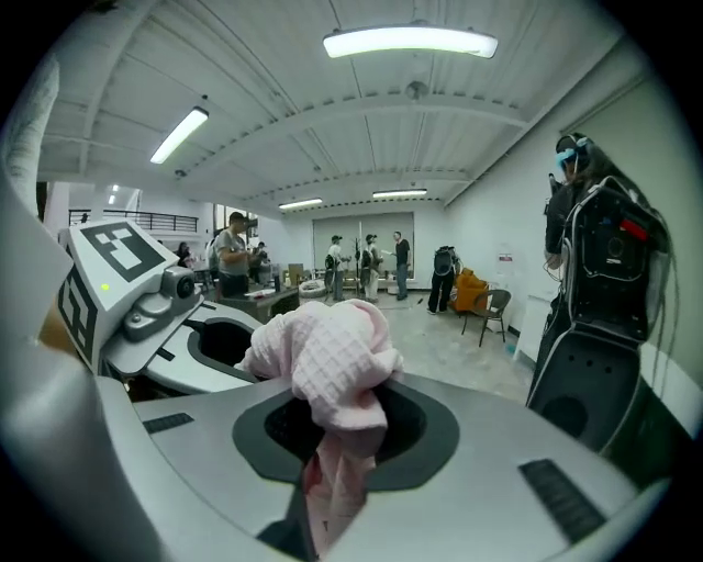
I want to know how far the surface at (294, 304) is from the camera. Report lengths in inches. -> 80.2 in.
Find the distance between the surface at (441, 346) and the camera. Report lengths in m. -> 1.868 m.
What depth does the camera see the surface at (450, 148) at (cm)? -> 197.0 cm.
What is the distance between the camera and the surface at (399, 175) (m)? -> 2.964 m.
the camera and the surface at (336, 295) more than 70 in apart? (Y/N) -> Y.
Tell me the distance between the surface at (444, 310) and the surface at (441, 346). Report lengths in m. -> 1.367 m.
